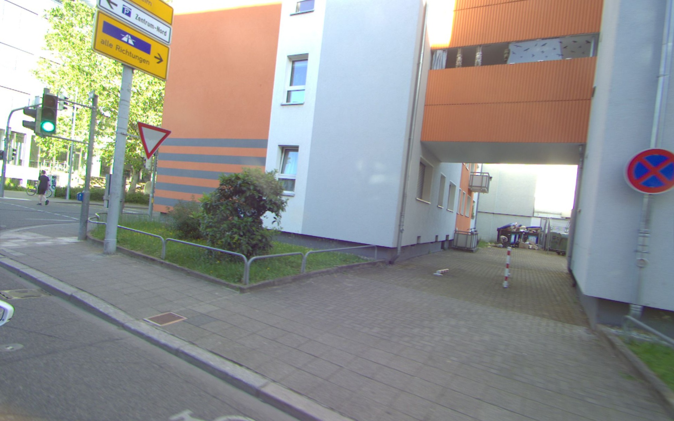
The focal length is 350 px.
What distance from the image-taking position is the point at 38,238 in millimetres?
8679

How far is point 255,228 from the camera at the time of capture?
22.3 ft

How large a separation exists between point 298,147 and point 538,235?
2358 centimetres

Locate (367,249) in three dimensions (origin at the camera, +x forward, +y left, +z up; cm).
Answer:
(989, -81, -82)

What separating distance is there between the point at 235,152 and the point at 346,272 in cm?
655

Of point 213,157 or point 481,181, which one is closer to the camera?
point 213,157

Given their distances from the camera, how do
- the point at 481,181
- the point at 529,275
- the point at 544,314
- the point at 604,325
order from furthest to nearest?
1. the point at 481,181
2. the point at 529,275
3. the point at 544,314
4. the point at 604,325

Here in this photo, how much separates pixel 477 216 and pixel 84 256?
1109 inches

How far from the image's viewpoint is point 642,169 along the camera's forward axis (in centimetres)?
466

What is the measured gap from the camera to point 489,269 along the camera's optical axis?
11.2 m

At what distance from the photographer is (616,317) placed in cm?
502

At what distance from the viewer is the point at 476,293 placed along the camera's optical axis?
23.2 ft

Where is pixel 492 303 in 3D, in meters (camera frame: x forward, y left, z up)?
(6.23, -2.76, -1.45)

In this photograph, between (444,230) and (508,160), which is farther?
(444,230)

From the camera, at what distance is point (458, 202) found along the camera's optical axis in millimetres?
19650

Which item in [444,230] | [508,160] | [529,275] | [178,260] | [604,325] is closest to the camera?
[604,325]

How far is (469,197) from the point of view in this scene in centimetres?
2487

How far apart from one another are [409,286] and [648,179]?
4.09 m

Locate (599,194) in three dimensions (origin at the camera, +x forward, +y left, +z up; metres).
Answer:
(5.05, -3.81, 0.36)

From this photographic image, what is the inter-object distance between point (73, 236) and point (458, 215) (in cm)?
1790

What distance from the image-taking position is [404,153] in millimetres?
9446

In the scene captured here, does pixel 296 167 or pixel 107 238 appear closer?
pixel 107 238

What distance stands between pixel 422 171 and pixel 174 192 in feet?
31.0
